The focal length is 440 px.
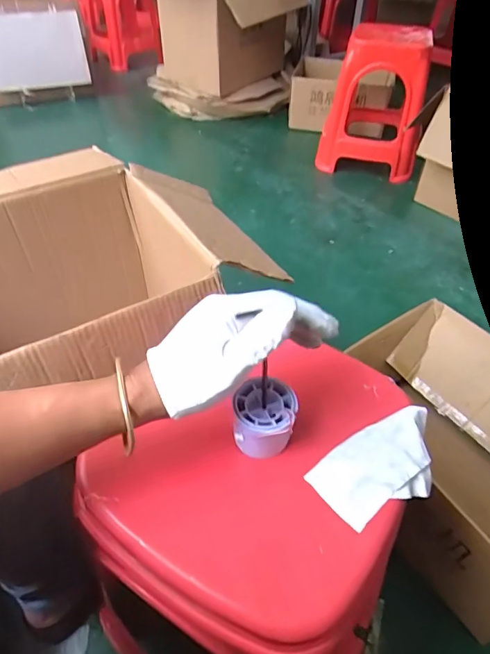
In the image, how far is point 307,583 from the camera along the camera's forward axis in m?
0.324

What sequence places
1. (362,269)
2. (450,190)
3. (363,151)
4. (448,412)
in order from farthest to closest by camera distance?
(363,151), (450,190), (362,269), (448,412)

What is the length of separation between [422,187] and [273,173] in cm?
52.0

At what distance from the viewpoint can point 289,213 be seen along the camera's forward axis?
4.732ft

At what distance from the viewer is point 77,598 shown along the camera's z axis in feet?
2.032

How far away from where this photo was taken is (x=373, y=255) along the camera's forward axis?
129.6 centimetres

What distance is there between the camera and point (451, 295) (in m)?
1.172

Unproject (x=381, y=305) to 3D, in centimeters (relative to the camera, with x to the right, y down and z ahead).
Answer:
(36.2, -5.8, 116.5)

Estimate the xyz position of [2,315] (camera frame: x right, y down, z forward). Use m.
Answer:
(-0.471, -0.022, 0.852)

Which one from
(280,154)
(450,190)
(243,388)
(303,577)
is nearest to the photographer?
(303,577)

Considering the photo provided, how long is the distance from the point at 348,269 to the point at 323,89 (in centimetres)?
89.3

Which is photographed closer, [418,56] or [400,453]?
[400,453]

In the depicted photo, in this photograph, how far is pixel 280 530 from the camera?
354 millimetres

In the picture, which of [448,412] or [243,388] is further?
[448,412]

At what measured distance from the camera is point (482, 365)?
807 mm

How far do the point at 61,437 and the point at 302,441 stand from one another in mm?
206

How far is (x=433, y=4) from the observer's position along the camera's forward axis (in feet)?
7.329

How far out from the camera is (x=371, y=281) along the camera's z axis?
122.8cm

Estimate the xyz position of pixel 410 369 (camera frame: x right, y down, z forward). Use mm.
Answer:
(320, 81, 849)

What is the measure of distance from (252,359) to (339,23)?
2597 millimetres

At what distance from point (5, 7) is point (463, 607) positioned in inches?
100.66

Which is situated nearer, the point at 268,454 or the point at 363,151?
the point at 268,454

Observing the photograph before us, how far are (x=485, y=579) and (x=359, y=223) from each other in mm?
1049
